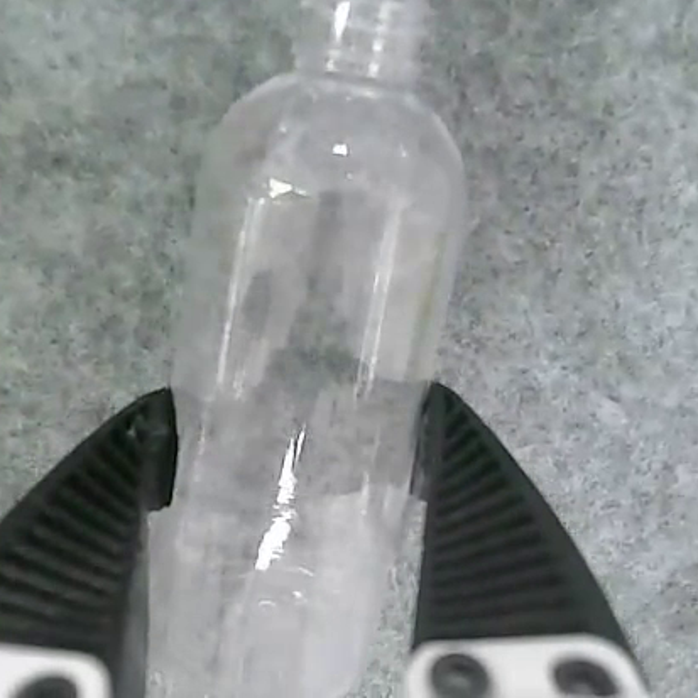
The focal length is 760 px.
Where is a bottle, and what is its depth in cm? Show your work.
Pixel: (323, 242)
Edges: (178, 318), (435, 357)
Size in pixels = √((435 - 178)² + (357 - 318)²) = 260 px
Real size ≈ 4.9 cm
Distance from the camera = focal length · real size / size in pixels = 760 · 4.9 / 260 = 14.3 cm
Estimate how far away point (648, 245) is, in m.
0.157
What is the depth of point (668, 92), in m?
0.150
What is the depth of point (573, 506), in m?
0.168
